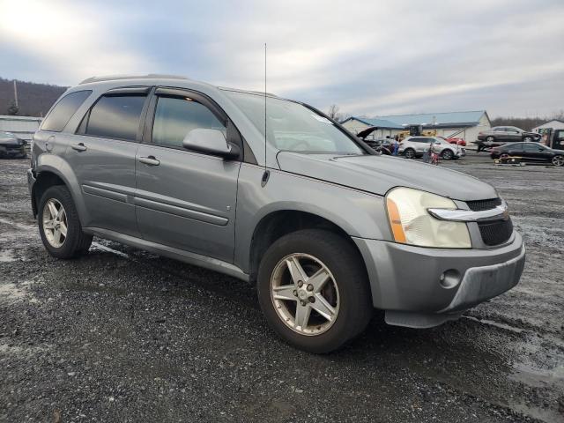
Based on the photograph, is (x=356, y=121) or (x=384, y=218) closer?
(x=384, y=218)

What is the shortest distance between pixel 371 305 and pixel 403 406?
22.9 inches

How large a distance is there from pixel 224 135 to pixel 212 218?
61 cm

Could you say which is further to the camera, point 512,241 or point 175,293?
point 175,293

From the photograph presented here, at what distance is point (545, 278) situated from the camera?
4641 mm

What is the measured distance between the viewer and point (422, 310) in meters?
2.55

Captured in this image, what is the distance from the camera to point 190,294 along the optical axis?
3852 mm

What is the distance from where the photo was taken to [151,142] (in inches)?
147

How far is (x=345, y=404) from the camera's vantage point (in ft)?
7.72

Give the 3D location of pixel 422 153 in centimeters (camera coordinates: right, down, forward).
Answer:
(1015, -417, 3222)

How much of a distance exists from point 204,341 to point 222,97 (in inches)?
71.3

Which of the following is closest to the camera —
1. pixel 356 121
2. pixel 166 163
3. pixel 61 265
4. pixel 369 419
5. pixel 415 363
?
pixel 369 419

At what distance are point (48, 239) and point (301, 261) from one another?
3.22 metres

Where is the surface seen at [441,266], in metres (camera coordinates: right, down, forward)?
(0.89, 0.30, 2.47)

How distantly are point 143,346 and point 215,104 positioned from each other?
184cm

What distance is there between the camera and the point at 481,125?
71125 mm

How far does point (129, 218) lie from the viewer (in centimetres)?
385

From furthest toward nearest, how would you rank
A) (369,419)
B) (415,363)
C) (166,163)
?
(166,163) > (415,363) > (369,419)

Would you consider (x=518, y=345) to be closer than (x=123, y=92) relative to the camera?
Yes

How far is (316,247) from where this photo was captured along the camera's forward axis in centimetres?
274

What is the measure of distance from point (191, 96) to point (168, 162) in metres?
0.58

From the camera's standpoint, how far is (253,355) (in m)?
2.84

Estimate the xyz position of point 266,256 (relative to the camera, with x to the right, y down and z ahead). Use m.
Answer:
(-0.10, 0.30, 2.99)
